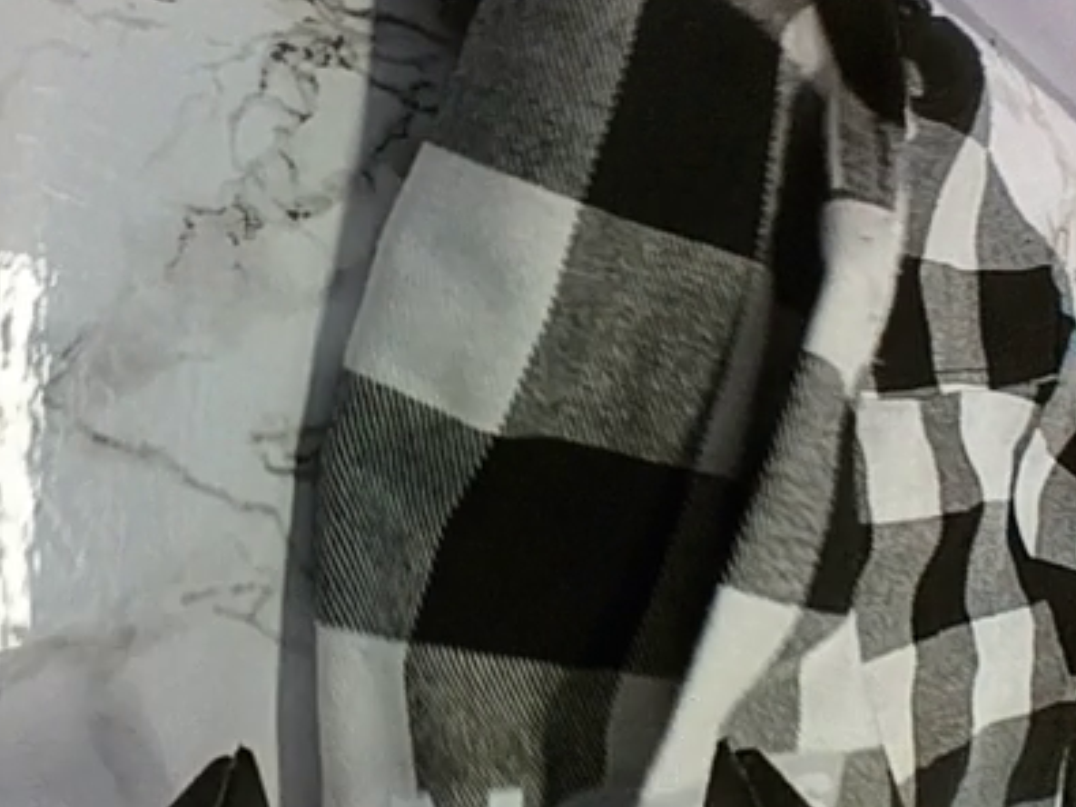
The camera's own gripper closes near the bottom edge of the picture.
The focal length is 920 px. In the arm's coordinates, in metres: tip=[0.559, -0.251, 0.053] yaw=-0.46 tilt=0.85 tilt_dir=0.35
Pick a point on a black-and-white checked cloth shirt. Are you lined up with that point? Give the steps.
Black-and-white checked cloth shirt: at (731, 437)
Going straight down, the gripper lands at: (339, 734)
Offset right in the picture: about 0.057 m
Offset up in the picture: about 0.042 m
Picture right, in the arm's axes = (cos(yaw), sin(yaw)) = (cos(-0.46), sin(-0.46)) = (0.896, -0.444)
Picture up, in the arm's axes = (-sin(yaw), cos(yaw)) = (0.444, 0.896)
Move = offset right * picture right + offset up * picture up = 0.057 * (0.896, -0.444) + 0.042 * (0.444, 0.896) = (0.070, 0.012) m
New position = tip + move = (0.559, -0.251) + (0.070, 0.012) = (0.629, -0.239) m
Distance to move = sqrt(0.070^2 + 0.012^2) = 0.071 m
Lined up (within 0.02 m)? 0.071 >= 0.02, so no
